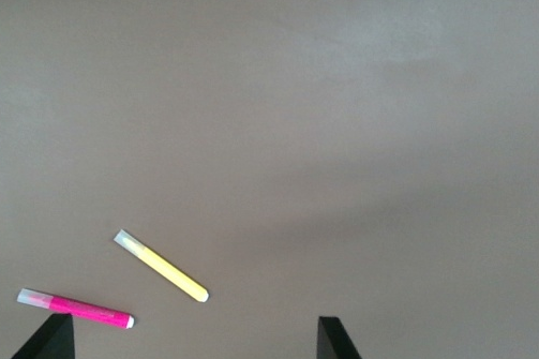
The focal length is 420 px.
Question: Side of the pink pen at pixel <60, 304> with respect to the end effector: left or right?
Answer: left

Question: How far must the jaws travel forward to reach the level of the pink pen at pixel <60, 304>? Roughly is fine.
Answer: 0.30m

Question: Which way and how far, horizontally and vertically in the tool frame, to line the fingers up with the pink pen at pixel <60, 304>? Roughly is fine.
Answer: left by 0.18m and down by 0.12m

